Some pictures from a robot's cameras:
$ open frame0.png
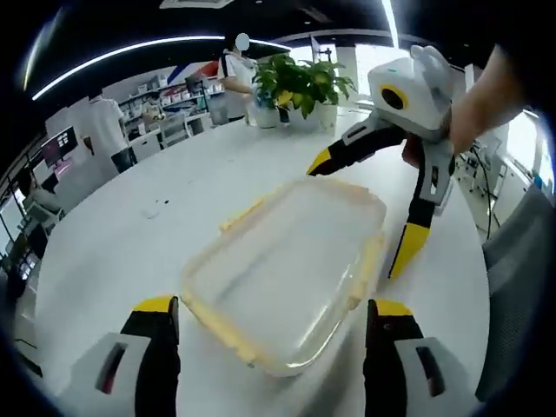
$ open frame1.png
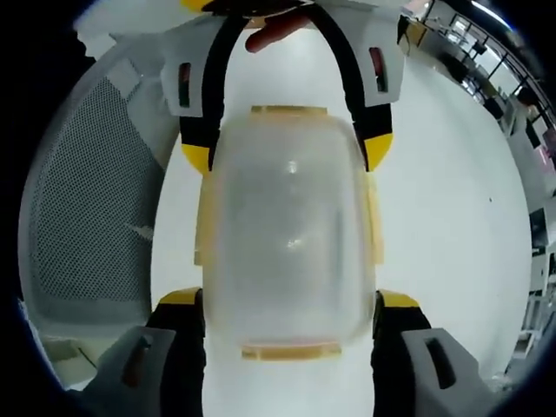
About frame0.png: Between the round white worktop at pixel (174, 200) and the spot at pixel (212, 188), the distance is 3.4 inches.
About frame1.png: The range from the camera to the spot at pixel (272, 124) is 6.8 inches.
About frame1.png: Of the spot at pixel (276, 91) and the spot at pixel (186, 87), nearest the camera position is the spot at pixel (186, 87).
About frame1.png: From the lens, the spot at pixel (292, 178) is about 6.5 inches away.
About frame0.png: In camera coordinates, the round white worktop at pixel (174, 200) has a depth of 13.5 inches.
